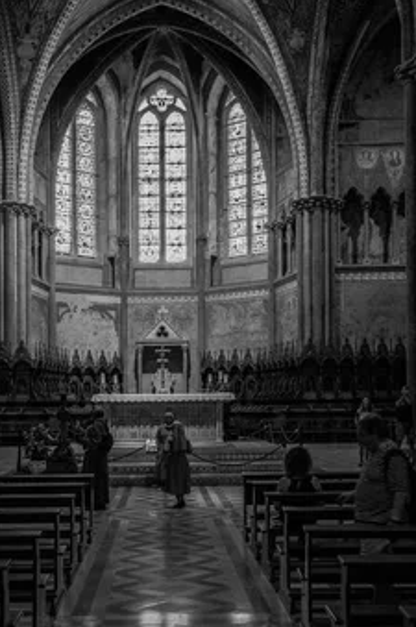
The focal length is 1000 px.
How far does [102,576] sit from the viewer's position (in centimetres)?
958

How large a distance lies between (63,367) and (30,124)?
7.82m

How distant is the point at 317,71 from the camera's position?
97.6 ft

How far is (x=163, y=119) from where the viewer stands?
128 feet

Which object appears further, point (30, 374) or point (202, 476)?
point (30, 374)

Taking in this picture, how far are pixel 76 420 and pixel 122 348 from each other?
41.0 feet

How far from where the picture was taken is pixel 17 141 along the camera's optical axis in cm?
3082

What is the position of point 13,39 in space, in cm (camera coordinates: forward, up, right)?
(2940, 817, -579)

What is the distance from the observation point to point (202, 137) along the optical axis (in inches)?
1520

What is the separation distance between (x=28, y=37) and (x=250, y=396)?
12697mm

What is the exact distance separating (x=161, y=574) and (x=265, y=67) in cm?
2480

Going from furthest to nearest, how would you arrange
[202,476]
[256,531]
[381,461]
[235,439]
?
[235,439], [202,476], [256,531], [381,461]

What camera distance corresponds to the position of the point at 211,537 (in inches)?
468

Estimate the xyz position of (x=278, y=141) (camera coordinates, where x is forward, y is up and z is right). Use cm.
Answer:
(3611, 621, 253)

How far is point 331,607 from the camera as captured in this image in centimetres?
634

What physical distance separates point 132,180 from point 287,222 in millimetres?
7639

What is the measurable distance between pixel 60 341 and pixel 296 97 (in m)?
12.8

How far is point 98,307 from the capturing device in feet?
125

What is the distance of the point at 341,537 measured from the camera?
7063 mm

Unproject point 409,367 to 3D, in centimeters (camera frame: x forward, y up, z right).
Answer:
(1946, -102, 385)

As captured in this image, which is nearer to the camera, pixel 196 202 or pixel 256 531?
pixel 256 531

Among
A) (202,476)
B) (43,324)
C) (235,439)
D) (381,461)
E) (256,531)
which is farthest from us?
(43,324)

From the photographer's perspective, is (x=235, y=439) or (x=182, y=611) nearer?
(x=182, y=611)
